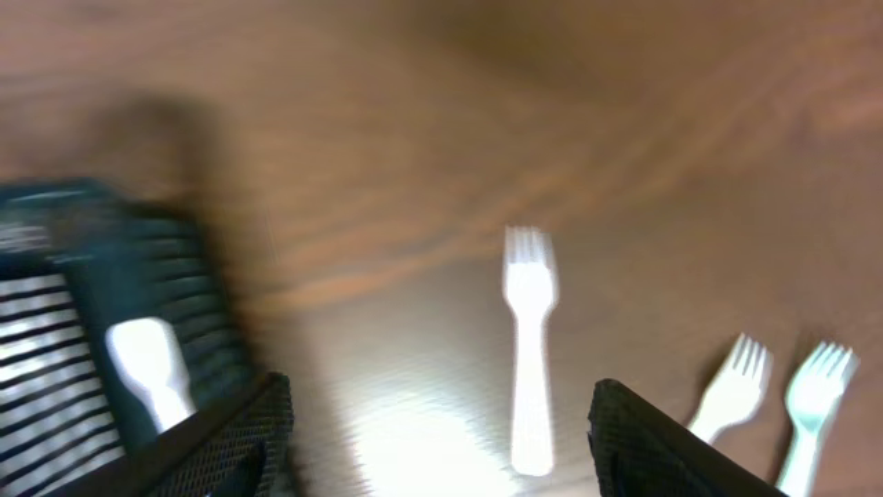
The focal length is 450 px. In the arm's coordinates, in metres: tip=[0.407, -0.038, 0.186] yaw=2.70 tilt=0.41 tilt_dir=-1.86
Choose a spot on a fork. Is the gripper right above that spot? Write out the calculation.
Fork: pixel (822, 377)
Spot straight below the gripper: (459, 294)
Offset right in the image ≈ 0.224 m
Offset up in the image ≈ -0.049 m
Image right, in the arm's axes = (cos(yaw), sin(yaw)) = (cos(2.70), sin(2.70)) = (-0.904, 0.427)
Image up, in the arm's axes = (-sin(yaw), cos(yaw)) = (-0.427, -0.904)
Move = offset right * image right + offset up * image up = 0.224 * (-0.904, 0.427) + (-0.049) * (-0.427, -0.904) = (-0.182, 0.140) m
Goal = tip + move = (0.407, -0.038) + (-0.182, 0.140) = (0.225, 0.102) m
Length of the move = sqrt((-0.182)^2 + 0.140^2) = 0.230 m
Lined up (within 0.02 m)? 0.230 >= 0.02, so no
